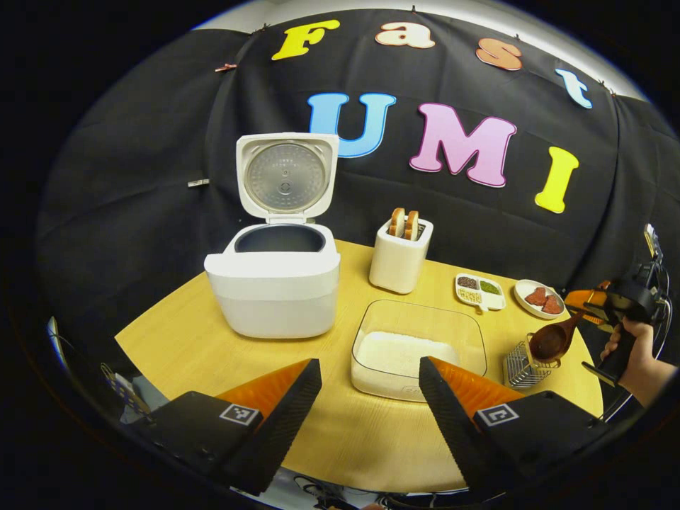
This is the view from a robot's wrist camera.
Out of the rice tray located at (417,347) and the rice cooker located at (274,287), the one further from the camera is the rice tray.
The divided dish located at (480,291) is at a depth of 549 mm.
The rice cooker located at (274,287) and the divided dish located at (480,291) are 551 mm apart.
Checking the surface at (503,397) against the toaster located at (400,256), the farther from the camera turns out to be the toaster located at (400,256).
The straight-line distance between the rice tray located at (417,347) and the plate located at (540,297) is 501 mm.
